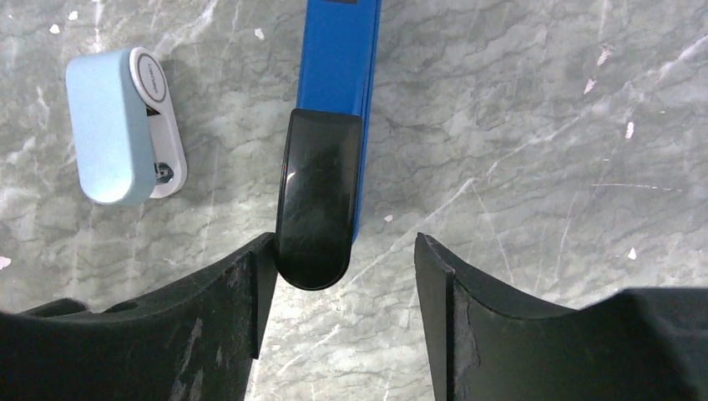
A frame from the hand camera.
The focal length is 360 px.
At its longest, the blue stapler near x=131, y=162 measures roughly 2.4in.
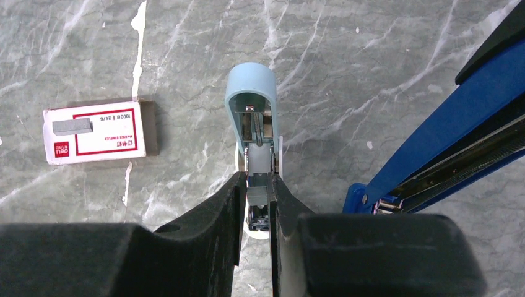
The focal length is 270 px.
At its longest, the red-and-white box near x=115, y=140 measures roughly 2.8in.
